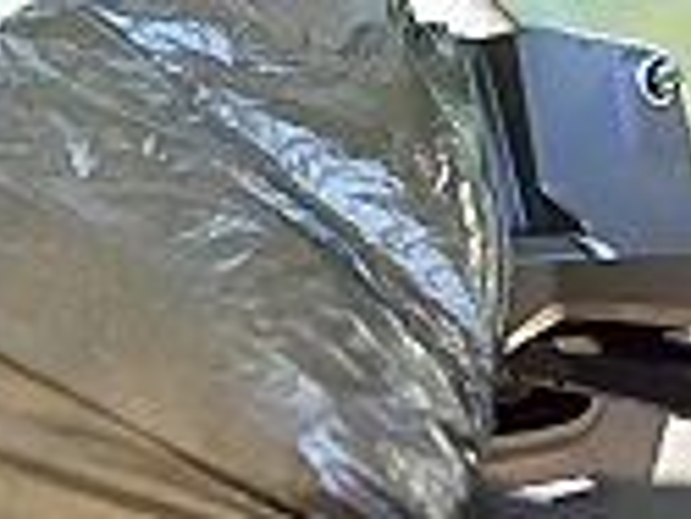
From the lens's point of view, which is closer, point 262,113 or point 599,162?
point 262,113

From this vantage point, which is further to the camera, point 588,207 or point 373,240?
point 588,207

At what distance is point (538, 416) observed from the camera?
0.473 meters

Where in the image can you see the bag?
[174,262]

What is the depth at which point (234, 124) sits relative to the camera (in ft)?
0.509

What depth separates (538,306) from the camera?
0.288 meters

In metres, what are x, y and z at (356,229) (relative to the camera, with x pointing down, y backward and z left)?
(-0.009, -0.142, -0.003)

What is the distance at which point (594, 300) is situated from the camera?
0.259 m

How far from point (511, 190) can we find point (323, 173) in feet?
1.434

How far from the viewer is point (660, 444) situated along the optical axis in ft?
1.723

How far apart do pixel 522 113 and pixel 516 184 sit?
0.254 ft

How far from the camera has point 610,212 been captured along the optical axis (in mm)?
559

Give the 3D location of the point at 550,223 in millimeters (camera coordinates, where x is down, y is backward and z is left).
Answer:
(-37, -523, -208)

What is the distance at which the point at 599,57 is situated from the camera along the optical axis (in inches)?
22.89

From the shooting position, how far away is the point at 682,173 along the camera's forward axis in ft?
1.968

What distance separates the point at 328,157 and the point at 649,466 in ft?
1.749

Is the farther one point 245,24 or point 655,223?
point 655,223
